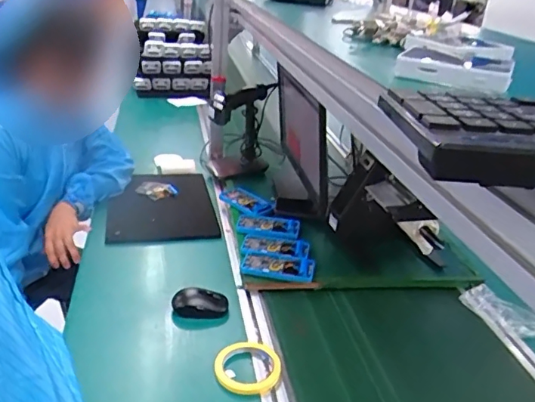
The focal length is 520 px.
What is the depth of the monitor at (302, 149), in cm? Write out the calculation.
Endpoints: (279, 62), (279, 212)
True size ≈ 36.0 cm
Size in pixels = 212 - 62 = 150 px
Depth = focal length × true size / size in pixels = 520 × 36.0 / 150 = 124.8 cm
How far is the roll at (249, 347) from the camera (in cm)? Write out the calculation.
Endpoints: (213, 368), (282, 368)
True size ≈ 10.6 cm
Size in pixels = 282 - 213 = 69 px
Depth = focal length × true size / size in pixels = 520 × 10.6 / 69 = 79.9 cm
